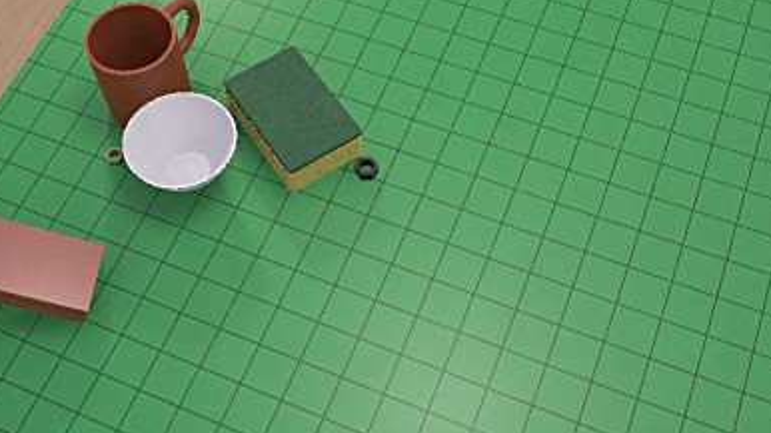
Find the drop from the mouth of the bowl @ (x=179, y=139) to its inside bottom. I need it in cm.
4
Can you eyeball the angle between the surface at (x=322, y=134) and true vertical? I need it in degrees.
90
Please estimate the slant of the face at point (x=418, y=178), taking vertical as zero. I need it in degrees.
90
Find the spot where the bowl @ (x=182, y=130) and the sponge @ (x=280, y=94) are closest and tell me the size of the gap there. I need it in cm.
2
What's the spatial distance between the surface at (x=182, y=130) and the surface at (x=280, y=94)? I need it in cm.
8
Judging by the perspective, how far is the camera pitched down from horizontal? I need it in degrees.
60
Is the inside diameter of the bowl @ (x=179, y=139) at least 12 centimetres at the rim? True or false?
false
